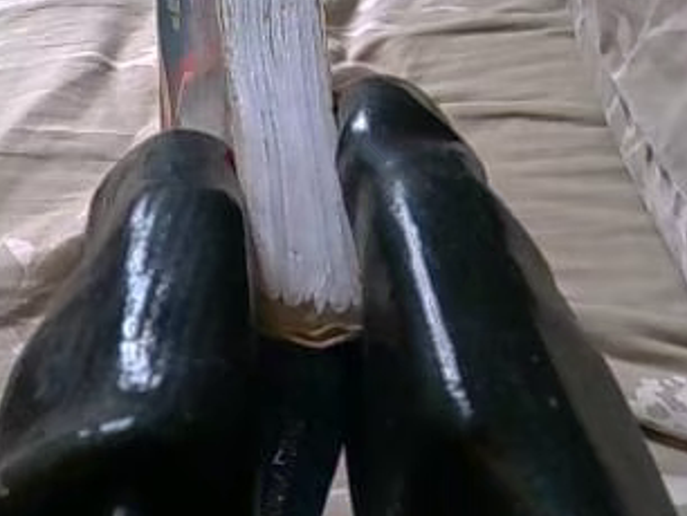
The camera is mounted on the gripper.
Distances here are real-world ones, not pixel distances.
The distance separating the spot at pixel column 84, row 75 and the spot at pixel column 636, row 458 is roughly 49 centimetres.
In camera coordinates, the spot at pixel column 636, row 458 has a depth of 8 centimetres.
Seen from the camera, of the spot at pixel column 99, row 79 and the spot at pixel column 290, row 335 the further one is the spot at pixel column 99, row 79.
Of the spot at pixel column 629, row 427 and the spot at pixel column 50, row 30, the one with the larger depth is the spot at pixel column 50, row 30.
